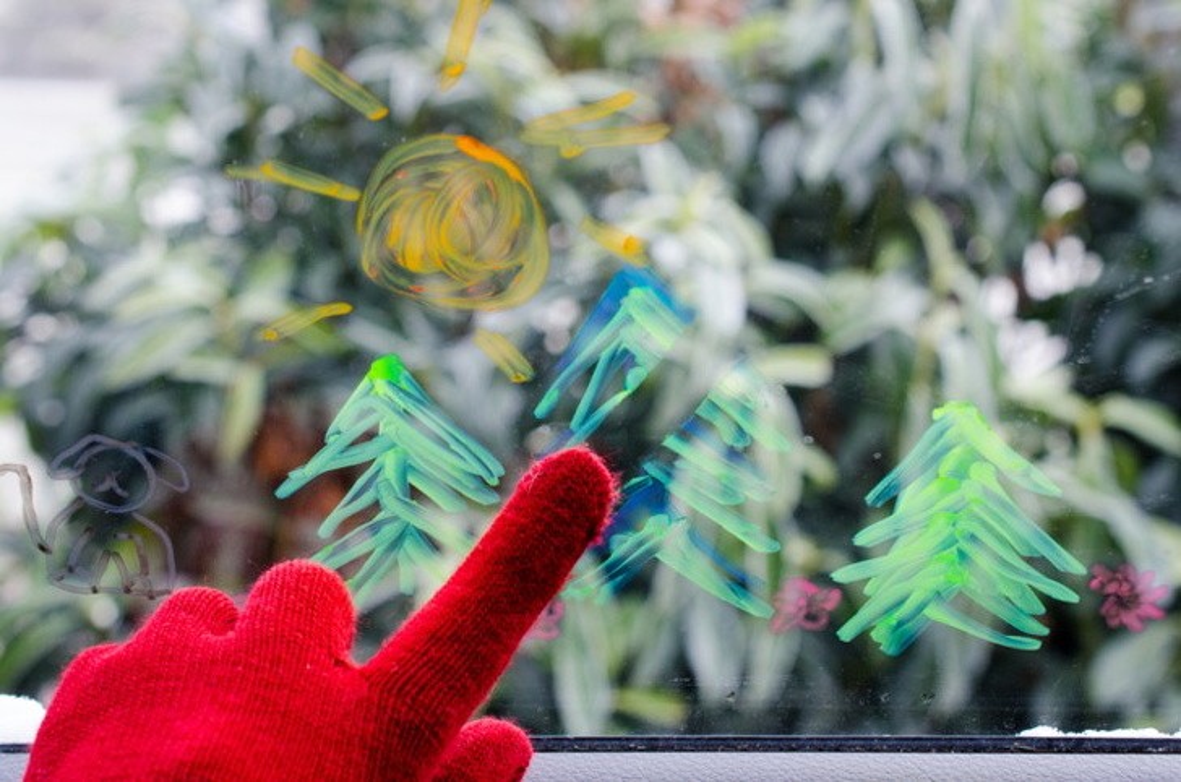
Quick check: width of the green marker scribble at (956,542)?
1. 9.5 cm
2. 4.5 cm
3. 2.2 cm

2

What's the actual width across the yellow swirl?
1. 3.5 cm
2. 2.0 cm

1

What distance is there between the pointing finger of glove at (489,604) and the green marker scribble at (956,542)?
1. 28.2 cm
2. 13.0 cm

2

